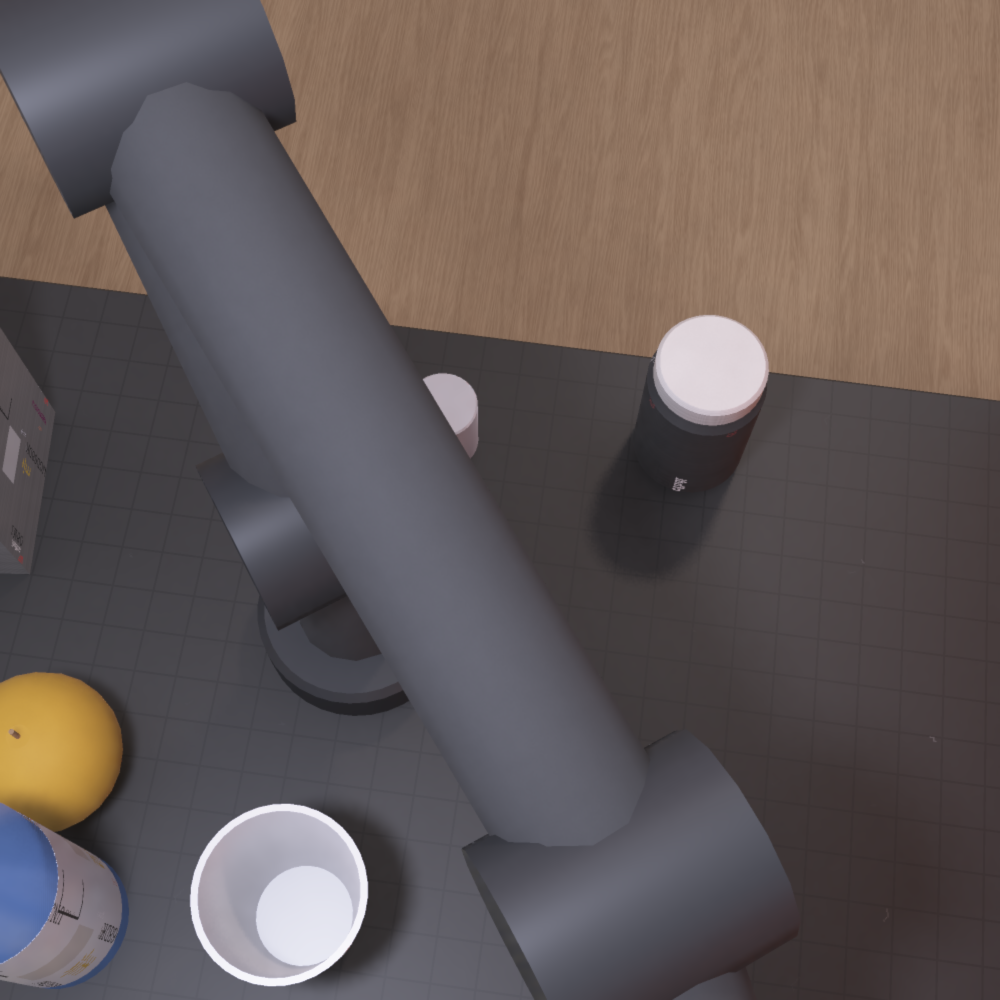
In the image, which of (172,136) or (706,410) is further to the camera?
(706,410)

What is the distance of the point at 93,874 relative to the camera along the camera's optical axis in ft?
2.16

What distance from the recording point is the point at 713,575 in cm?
78.2

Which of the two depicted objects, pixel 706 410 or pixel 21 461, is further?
pixel 21 461

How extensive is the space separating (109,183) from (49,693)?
0.30m

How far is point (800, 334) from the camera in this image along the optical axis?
1.62m

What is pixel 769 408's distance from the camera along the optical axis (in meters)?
0.82

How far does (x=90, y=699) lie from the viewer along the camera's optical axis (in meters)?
0.70

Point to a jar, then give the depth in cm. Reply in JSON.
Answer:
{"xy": [700, 402], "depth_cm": 70.8}

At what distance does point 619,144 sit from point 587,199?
86mm

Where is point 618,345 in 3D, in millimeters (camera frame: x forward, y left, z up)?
(1617, -132, 173)

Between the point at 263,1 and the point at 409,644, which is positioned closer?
the point at 409,644

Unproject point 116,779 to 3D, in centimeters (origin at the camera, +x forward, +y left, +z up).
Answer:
(73.8, 19.6, -14.3)

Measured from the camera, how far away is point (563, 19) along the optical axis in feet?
5.85

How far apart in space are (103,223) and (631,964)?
140.8 cm

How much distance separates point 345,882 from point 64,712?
158 millimetres

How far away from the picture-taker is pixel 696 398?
2.324 ft

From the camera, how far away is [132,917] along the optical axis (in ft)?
2.34
